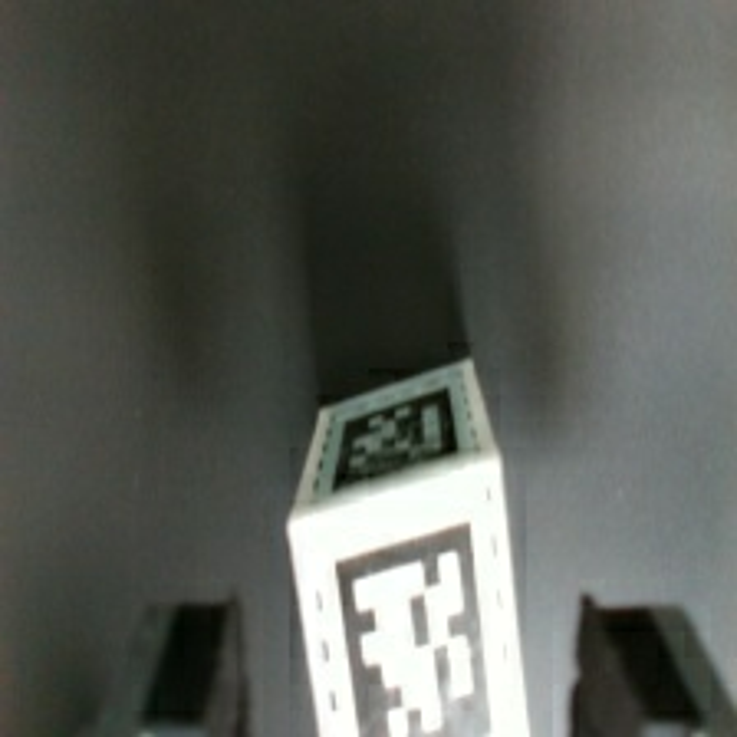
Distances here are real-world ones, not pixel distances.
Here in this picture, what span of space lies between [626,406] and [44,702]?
5.03 inches

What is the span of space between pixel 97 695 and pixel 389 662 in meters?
0.075

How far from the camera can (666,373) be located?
9.8cm

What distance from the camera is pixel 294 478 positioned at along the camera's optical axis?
0.105m

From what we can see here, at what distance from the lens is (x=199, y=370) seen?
0.337 feet

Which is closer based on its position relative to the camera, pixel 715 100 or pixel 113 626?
pixel 715 100

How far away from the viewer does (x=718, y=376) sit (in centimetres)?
9.8

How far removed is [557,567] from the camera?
0.344 feet

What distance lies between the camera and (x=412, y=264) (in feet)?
0.321

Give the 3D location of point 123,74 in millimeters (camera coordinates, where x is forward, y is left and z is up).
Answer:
(95, 46, 30)

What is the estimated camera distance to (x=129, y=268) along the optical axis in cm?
10.0

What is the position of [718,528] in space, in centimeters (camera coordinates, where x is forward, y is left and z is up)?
(10.2, -6.8, -1.8)

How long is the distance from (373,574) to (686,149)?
70 mm

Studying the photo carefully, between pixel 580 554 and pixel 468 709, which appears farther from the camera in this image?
pixel 580 554

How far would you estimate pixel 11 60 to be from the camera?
0.096 m

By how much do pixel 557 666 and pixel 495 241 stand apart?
52 millimetres

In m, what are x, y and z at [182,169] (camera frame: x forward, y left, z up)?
(0.097, 0.036, 0.020)

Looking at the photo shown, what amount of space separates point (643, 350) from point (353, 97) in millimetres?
60

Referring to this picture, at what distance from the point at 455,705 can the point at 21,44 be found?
100mm

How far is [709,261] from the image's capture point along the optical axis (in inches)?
3.75
